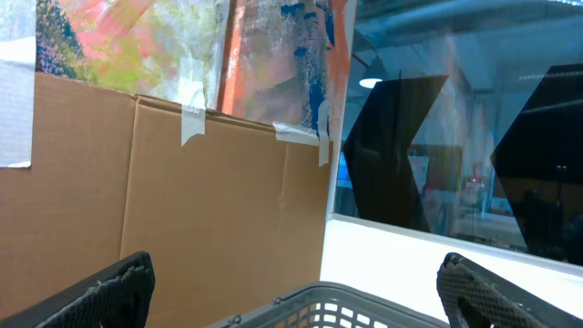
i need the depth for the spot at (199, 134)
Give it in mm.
Roughly 564 millimeters from the viewpoint.

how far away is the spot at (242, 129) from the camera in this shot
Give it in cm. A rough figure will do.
It's roughly 64 centimeters from the lens.

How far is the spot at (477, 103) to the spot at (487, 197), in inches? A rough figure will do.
Looks like 9 inches.

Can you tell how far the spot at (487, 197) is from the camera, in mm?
About 712 millimeters.

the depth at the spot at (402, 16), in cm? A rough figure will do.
I'd say 87 centimeters.

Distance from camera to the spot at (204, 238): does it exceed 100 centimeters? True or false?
false

